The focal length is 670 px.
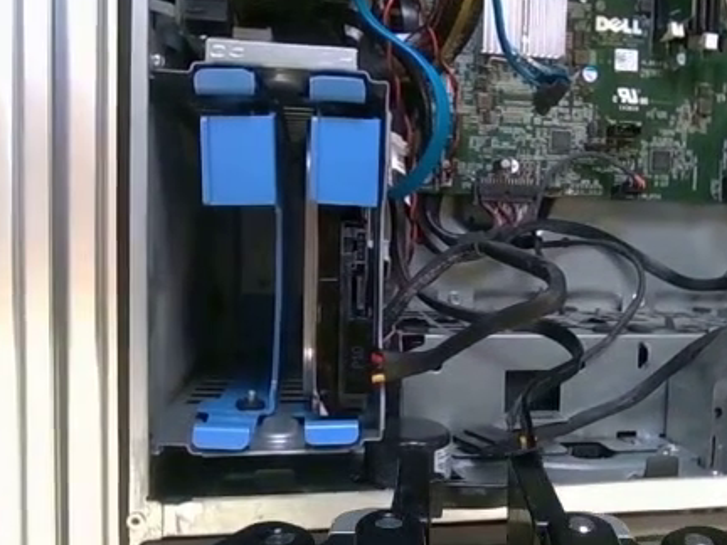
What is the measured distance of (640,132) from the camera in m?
0.342

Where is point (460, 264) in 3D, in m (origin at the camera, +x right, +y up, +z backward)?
(0.052, 0.004, -0.354)

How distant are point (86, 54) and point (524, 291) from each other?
255mm

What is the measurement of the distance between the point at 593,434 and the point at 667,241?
0.503ft

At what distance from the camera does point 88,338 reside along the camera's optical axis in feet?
1.131

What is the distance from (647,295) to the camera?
0.362 m

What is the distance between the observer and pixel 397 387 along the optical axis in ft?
0.856

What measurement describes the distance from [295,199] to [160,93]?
0.164 feet

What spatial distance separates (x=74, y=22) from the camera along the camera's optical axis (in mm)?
340

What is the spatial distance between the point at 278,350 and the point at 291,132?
3.02 inches

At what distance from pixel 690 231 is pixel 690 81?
0.084m

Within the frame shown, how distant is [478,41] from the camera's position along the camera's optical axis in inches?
13.23

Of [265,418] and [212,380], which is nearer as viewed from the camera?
[265,418]

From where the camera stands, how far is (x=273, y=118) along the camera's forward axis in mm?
200

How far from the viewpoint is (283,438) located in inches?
8.25

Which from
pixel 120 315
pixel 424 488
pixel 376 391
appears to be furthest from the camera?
pixel 376 391

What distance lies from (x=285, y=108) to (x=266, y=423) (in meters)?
0.100

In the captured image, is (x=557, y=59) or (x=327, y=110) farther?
(x=557, y=59)

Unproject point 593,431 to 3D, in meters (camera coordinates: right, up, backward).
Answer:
(0.095, -0.066, -0.269)

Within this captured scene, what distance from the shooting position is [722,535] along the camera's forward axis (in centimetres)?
10.5

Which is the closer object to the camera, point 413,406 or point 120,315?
point 120,315

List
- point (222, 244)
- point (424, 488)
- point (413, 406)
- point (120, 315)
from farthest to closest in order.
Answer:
point (222, 244) → point (413, 406) → point (120, 315) → point (424, 488)

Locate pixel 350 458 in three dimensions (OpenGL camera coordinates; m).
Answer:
(-0.004, -0.057, -0.205)
